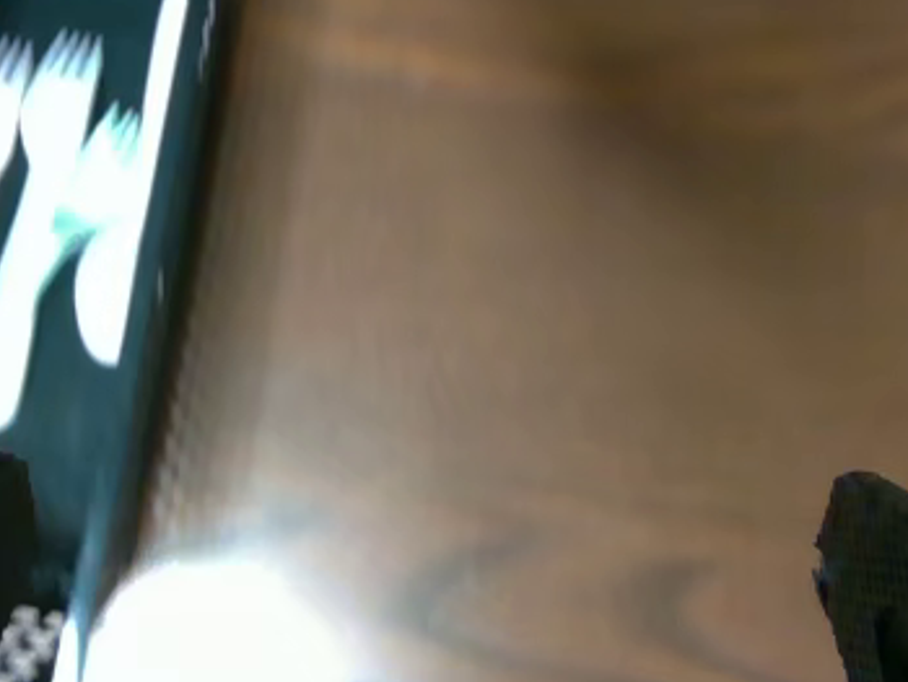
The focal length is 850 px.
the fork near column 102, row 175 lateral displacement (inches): 5.2 to the left
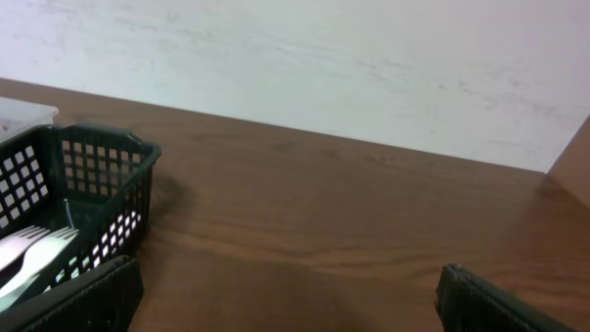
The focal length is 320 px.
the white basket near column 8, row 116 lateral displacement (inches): 11.6 to the left
